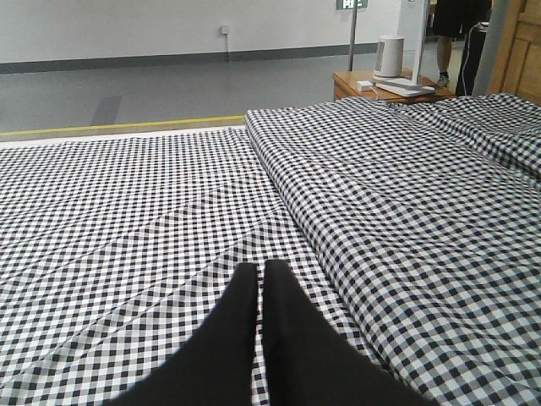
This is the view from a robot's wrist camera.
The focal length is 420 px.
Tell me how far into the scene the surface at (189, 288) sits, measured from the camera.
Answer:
approximately 29.4 inches
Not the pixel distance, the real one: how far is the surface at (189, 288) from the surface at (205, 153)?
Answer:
approximately 24.1 inches
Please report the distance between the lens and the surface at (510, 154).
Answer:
approximately 42.0 inches
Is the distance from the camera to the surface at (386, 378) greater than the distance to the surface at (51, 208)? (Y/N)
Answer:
N
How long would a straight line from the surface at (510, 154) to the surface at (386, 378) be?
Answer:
approximately 46.2 inches
